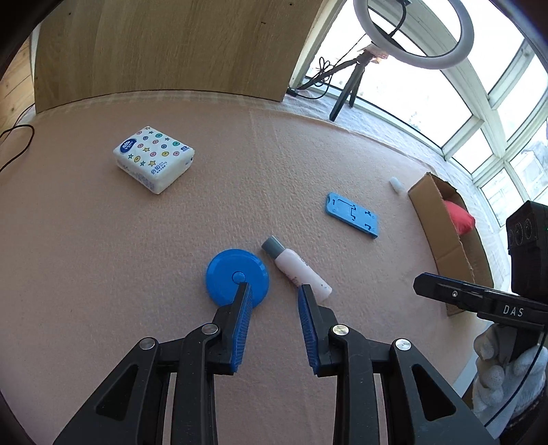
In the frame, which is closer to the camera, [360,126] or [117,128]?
[117,128]

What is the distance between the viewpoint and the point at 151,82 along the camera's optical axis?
0.24 meters

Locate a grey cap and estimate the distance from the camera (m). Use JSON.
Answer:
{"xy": [273, 247], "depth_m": 0.175}

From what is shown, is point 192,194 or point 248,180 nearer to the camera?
point 192,194

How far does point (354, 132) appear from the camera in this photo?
387 mm

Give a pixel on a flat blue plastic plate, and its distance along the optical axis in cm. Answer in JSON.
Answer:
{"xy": [352, 215], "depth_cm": 24.3}

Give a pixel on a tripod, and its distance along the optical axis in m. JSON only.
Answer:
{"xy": [349, 85], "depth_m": 0.343}

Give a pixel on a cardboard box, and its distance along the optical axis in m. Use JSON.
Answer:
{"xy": [431, 219], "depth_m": 0.292}

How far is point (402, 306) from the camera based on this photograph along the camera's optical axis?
21.0cm

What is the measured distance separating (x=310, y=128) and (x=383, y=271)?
258 millimetres

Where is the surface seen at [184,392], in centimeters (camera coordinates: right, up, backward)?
(-2.5, -4.4, -4.1)

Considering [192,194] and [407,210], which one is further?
[407,210]

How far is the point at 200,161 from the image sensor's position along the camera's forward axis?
212 mm

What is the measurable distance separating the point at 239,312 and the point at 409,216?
1.116 ft

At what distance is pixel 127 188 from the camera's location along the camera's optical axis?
0.17m

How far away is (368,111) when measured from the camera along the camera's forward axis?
20.75 inches

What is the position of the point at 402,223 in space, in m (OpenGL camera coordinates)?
(0.200, 0.016, -0.289)

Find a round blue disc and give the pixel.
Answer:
(236, 277)

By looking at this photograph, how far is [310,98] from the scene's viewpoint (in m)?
0.40

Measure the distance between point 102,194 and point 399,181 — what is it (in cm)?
46.9

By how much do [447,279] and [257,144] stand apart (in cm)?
25.9

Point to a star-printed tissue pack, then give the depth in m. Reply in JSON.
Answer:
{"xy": [154, 157], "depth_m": 0.160}

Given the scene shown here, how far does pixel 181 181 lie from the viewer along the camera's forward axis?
0.628 feet
